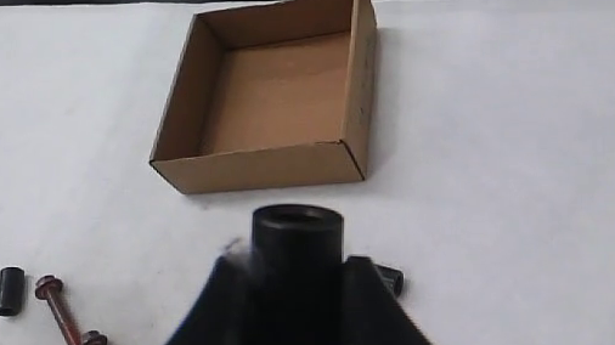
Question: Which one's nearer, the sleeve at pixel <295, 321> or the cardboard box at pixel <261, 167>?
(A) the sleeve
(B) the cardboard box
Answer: (A)

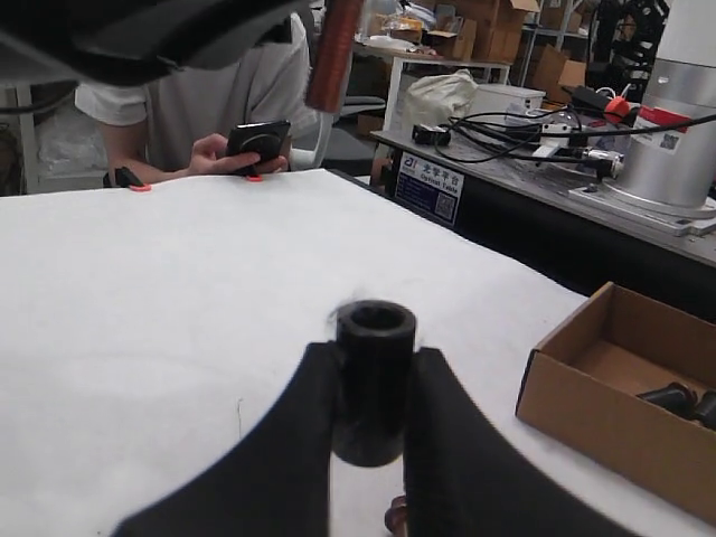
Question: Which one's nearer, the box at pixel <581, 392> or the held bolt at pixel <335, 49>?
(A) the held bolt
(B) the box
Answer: (A)

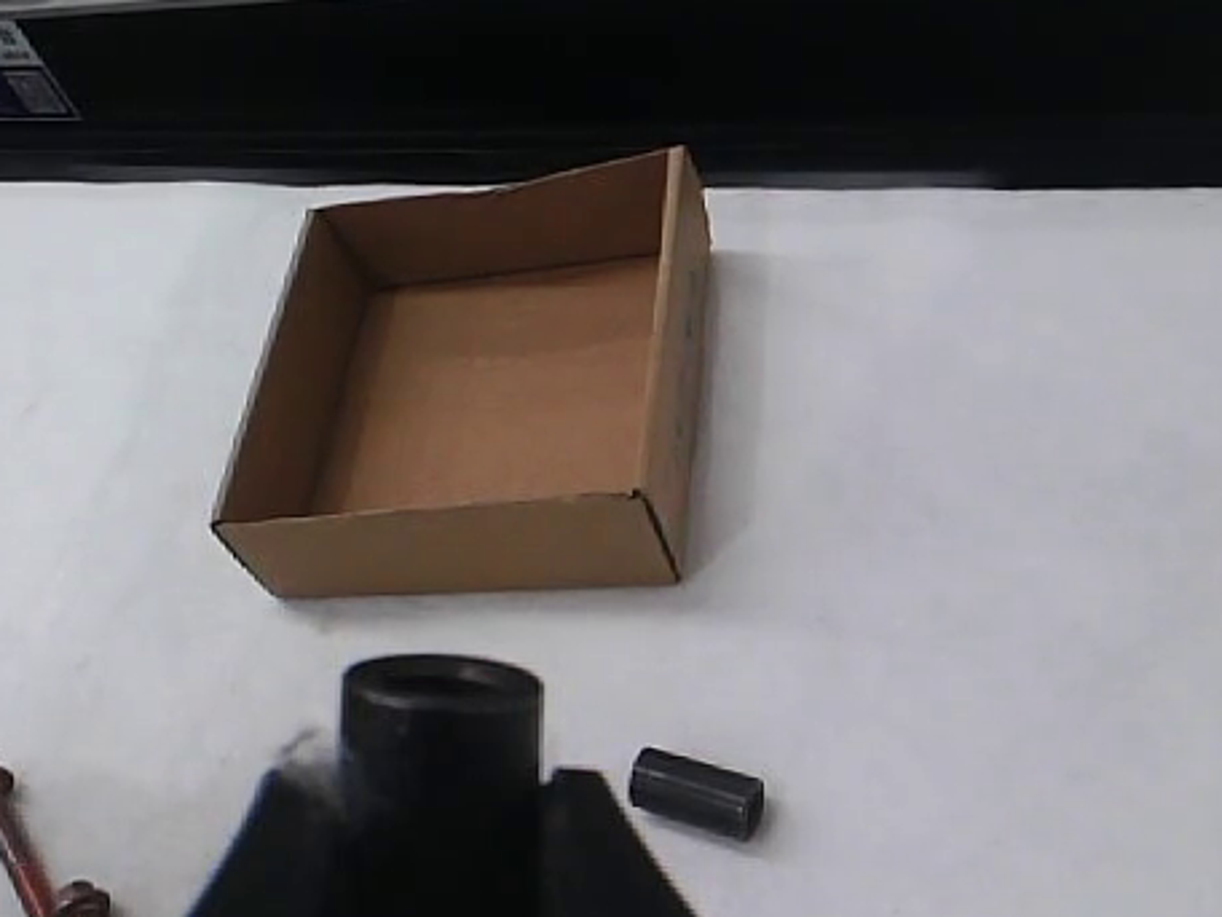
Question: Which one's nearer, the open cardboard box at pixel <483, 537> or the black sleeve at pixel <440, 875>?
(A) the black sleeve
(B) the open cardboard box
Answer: (A)

